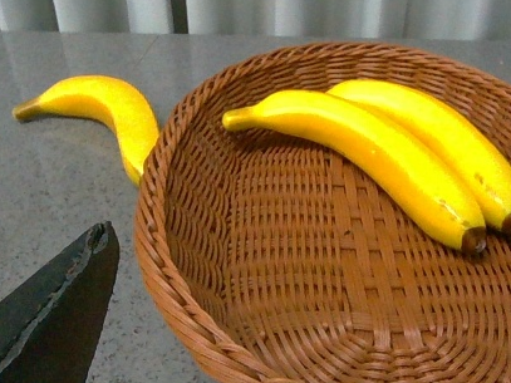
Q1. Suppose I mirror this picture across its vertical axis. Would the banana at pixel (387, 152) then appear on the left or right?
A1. left

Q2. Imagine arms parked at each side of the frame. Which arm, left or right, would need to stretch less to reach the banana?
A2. right

